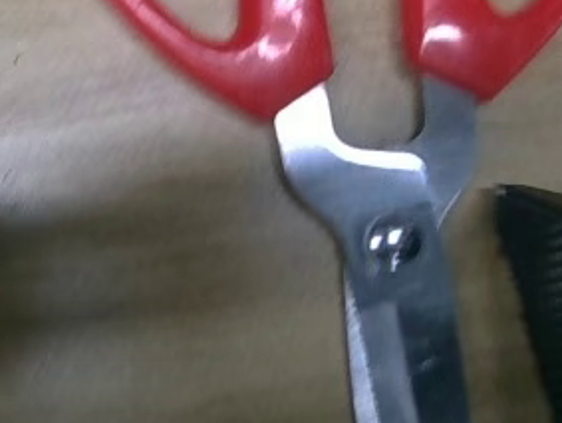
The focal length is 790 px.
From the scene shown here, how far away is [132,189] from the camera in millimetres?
102

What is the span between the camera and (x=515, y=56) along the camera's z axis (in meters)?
0.104

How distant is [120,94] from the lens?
10.1 centimetres

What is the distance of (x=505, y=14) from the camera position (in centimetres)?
10.5

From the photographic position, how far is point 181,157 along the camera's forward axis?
103mm

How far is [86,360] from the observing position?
0.332 ft

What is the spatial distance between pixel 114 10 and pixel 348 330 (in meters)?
0.051

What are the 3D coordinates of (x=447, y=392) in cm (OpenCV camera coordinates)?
(2.0, 2.2, 10.3)

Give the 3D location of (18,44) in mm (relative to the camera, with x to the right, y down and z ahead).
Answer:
(-35, -22, 99)

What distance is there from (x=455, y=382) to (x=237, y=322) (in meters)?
0.028

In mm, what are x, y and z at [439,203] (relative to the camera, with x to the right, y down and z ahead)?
(20, -1, 103)

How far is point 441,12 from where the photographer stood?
0.101 m

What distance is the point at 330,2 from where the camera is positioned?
10.6 cm

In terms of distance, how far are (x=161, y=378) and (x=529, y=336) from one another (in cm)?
4.6

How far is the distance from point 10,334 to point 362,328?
0.147 feet

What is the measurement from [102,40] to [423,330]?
0.182ft

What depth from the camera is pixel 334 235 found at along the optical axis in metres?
0.103
